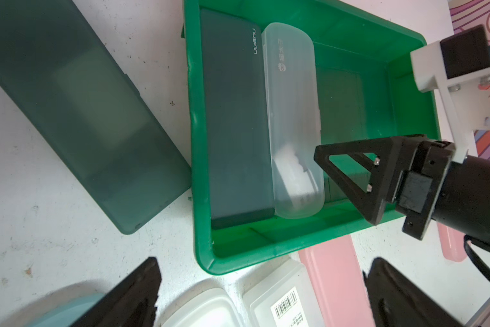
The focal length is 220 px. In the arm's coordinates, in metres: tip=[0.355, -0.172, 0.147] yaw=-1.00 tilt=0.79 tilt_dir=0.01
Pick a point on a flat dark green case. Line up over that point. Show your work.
Flat dark green case: pixel (64, 91)
Going straight down, the gripper lands at: (216, 238)
Offset right in the picture: about -0.107 m
Offset up in the picture: about 0.100 m
Picture right, in the arm's axes = (cos(yaw), sin(yaw)) = (cos(-1.00), sin(-1.00)) = (0.540, -0.841)
Picture up, in the arm's axes = (-sin(yaw), cos(yaw)) = (0.841, 0.540)
Move = offset right * picture right + offset up * picture up = -0.107 * (0.540, -0.841) + 0.100 * (0.841, 0.540) = (0.026, 0.144) m
Goal = tip + move = (0.355, -0.172) + (0.026, 0.144) = (0.381, -0.028) m
Length of the move = sqrt(0.026^2 + 0.144^2) = 0.146 m
Lined up to begin with (within 0.02 m)? 0.146 >= 0.02, so no
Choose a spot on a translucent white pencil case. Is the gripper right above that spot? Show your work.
Translucent white pencil case: pixel (290, 119)
Going straight down, the gripper lands at: (216, 238)
Offset right in the picture: about 0.094 m
Offset up in the picture: about 0.107 m
Picture right, in the arm's axes = (cos(yaw), sin(yaw)) = (cos(-1.00), sin(-1.00)) = (0.540, -0.841)
Picture up, in the arm's axes = (-sin(yaw), cos(yaw)) = (0.841, 0.540)
Move = offset right * picture right + offset up * picture up = 0.094 * (0.540, -0.841) + 0.107 * (0.841, 0.540) = (0.141, -0.021) m
Goal = tip + move = (0.355, -0.172) + (0.141, -0.021) = (0.496, -0.193) m
Length of the move = sqrt(0.141^2 + (-0.021)^2) = 0.143 m
Lined up (within 0.02 m)? 0.143 >= 0.02, so no
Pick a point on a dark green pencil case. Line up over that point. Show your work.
Dark green pencil case: pixel (234, 119)
Going straight down, the gripper lands at: (216, 238)
Offset right in the picture: about 0.022 m
Offset up in the picture: about 0.096 m
Picture right, in the arm's axes = (cos(yaw), sin(yaw)) = (cos(-1.00), sin(-1.00)) = (0.540, -0.841)
Picture up, in the arm's axes = (-sin(yaw), cos(yaw)) = (0.841, 0.540)
Move = offset right * picture right + offset up * picture up = 0.022 * (0.540, -0.841) + 0.096 * (0.841, 0.540) = (0.093, 0.033) m
Goal = tip + move = (0.355, -0.172) + (0.093, 0.033) = (0.448, -0.139) m
Length of the move = sqrt(0.093^2 + 0.033^2) = 0.099 m
Lined up to begin with (within 0.02 m)? 0.099 >= 0.02, so no
